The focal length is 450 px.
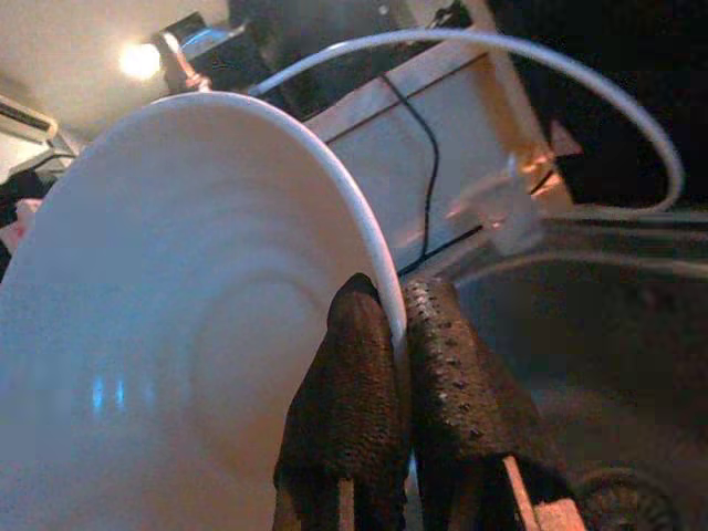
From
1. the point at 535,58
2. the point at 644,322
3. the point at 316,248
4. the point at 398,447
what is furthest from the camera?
the point at 644,322

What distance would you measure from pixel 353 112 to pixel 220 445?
17.32 inches

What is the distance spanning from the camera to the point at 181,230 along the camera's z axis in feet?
0.503

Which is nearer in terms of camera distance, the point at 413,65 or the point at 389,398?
the point at 389,398

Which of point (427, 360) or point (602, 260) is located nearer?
point (427, 360)

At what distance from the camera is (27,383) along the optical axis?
146 millimetres

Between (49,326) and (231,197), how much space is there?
7.6 centimetres

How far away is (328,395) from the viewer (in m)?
0.064

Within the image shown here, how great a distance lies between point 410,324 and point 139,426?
0.404 ft

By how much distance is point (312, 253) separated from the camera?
0.446ft

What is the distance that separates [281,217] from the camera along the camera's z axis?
0.137 metres

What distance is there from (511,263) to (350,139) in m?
0.234

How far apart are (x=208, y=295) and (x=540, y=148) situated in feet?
1.564

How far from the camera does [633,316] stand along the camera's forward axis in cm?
37.1

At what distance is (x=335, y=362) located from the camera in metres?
0.068

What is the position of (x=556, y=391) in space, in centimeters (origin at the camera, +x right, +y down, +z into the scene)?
(21.7, 12.7, 48.1)

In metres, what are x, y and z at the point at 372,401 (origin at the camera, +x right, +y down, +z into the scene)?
(0.002, 0.018, 0.062)

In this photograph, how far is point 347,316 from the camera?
0.247 ft

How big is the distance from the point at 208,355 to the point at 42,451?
57 millimetres

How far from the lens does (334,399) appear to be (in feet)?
0.206

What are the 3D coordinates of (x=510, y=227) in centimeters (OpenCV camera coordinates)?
(16.4, -4.8, 47.0)

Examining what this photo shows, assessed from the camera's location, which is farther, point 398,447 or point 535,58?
point 535,58

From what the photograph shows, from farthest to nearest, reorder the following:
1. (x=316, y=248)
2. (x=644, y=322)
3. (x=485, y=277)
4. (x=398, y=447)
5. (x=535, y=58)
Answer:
(x=485, y=277), (x=644, y=322), (x=535, y=58), (x=316, y=248), (x=398, y=447)
